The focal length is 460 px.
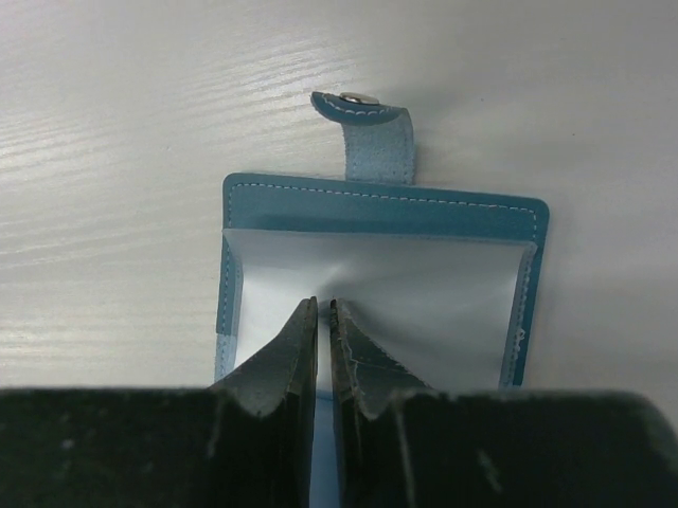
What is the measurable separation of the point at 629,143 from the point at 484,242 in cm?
5.0

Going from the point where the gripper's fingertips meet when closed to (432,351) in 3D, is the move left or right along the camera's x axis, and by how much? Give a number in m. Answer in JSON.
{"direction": "right", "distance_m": 0.036}

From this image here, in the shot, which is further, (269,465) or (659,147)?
(659,147)

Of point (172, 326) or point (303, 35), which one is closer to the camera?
point (303, 35)

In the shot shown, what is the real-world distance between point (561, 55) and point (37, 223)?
0.648 feet

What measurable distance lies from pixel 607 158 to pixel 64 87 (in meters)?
0.191

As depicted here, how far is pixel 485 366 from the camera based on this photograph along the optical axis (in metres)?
0.146

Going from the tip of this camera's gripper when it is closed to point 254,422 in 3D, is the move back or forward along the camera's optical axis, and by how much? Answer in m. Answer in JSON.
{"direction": "back", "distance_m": 0.108}

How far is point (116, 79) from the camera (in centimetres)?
16.7

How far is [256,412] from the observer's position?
4.2cm

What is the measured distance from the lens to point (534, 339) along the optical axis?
0.144 m

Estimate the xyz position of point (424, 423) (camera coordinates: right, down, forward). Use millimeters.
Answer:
(6, 12, 33)

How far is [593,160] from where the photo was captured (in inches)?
5.40

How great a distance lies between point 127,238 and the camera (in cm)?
17.2

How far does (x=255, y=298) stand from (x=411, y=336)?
0.055 m

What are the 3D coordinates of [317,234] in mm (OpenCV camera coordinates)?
(-7, -6, 152)

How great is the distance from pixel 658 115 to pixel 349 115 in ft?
0.294

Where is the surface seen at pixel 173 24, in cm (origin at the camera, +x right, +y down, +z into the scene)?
(-5.9, -8.1, 16.0)

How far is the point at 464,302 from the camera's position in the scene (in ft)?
0.474

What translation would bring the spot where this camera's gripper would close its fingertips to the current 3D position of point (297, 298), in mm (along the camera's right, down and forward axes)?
(-9, -2, 8)

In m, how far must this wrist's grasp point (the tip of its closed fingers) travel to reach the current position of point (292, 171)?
0.047

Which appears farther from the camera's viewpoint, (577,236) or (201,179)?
(201,179)

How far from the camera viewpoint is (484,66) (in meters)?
0.141

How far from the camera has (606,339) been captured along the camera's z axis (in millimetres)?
141

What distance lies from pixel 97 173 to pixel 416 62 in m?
0.123

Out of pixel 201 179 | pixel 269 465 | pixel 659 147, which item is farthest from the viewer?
pixel 201 179

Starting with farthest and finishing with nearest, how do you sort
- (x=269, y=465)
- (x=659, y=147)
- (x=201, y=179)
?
(x=201, y=179)
(x=659, y=147)
(x=269, y=465)
